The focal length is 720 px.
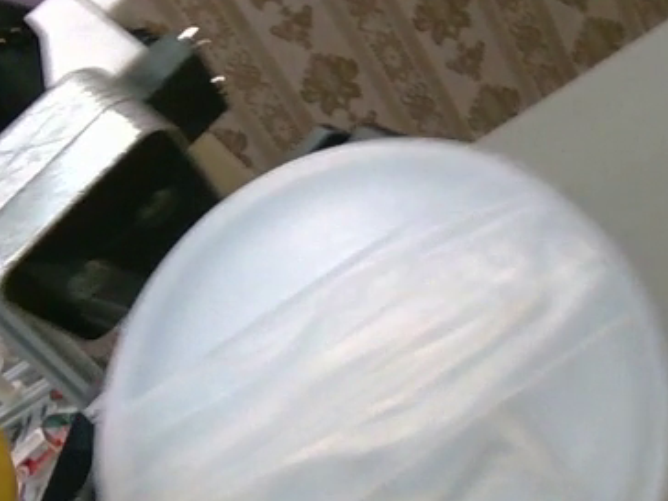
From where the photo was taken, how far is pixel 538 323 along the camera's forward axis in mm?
87

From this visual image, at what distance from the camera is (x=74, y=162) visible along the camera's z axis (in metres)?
0.126

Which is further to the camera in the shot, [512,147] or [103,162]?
[512,147]

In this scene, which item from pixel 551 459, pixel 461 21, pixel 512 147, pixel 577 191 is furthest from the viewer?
pixel 461 21

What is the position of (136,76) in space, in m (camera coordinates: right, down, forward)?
(-0.037, -0.033, 0.133)

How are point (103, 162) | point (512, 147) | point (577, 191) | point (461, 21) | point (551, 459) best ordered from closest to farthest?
point (551, 459) < point (103, 162) < point (577, 191) < point (512, 147) < point (461, 21)

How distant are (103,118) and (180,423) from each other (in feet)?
0.196

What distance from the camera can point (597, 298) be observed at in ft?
0.286

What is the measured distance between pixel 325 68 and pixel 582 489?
2.290 ft

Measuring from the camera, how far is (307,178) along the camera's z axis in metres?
0.102

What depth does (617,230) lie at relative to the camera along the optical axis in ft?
0.869

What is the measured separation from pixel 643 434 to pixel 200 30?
0.687 m

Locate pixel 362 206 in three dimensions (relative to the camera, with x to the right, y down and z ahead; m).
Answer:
(0.004, -0.006, 0.099)

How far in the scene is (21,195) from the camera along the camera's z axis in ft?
0.413

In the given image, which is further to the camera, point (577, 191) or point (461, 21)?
point (461, 21)

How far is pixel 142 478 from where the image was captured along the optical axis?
93mm

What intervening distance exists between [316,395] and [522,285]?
0.029m

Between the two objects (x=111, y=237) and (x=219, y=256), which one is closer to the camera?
(x=219, y=256)

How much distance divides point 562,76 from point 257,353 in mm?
783

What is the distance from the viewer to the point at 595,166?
30.0 cm

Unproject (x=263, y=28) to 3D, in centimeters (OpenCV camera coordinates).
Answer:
(-7.2, -22.6, 71.4)

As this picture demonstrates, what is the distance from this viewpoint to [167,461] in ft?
0.304

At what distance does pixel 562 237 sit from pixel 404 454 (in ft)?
0.109
